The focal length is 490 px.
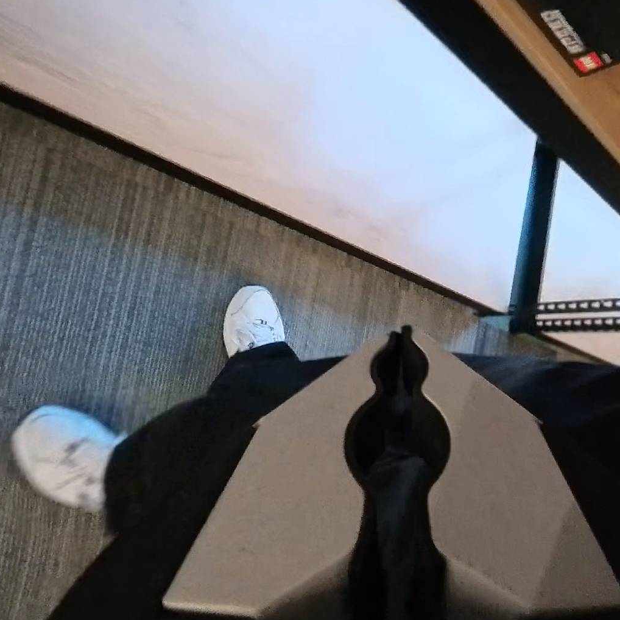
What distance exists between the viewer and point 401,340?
127mm

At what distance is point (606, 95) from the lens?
0.495 m

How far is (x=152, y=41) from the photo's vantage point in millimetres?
855

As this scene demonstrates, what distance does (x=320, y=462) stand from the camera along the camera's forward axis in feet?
0.281

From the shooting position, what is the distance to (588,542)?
0.201 feet

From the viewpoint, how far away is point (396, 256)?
109.6cm

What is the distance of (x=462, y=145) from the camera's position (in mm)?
1223

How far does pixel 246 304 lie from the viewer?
0.958 m

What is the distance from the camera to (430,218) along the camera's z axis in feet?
3.785

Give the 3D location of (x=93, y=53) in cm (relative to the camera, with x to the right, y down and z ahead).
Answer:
(-27.7, -34.1, 81.4)
